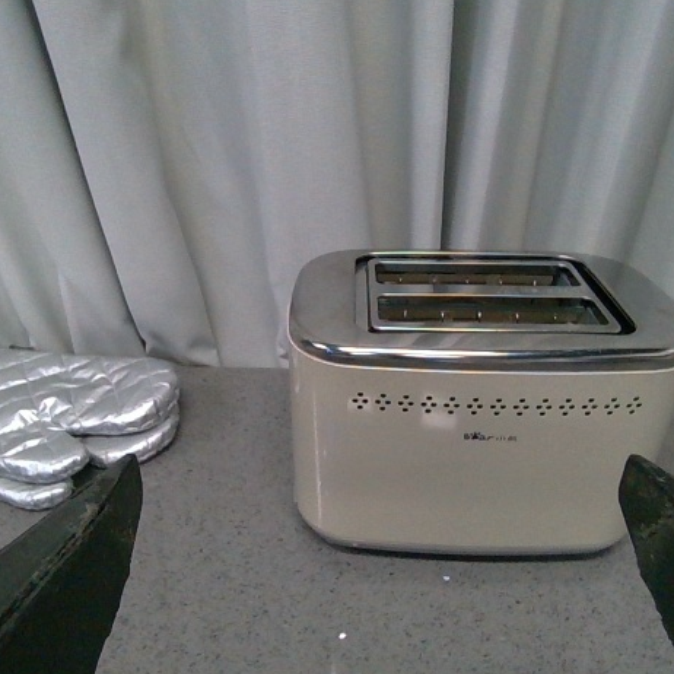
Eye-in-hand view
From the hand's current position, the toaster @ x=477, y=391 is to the right.
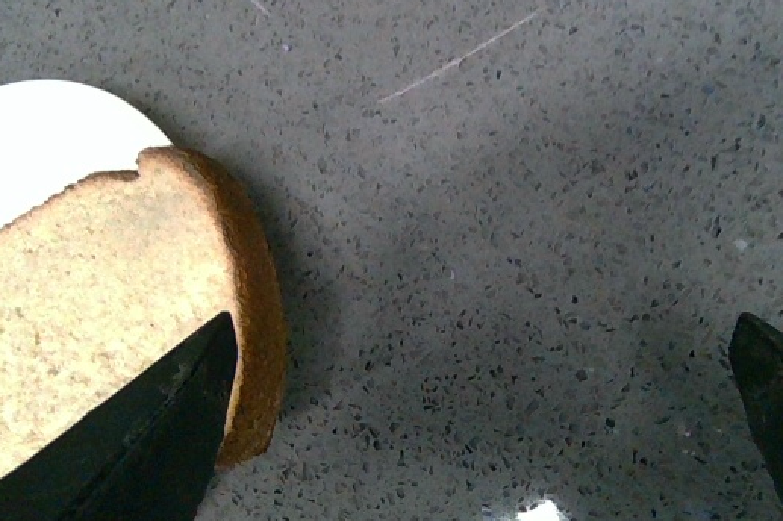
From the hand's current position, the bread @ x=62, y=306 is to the left.
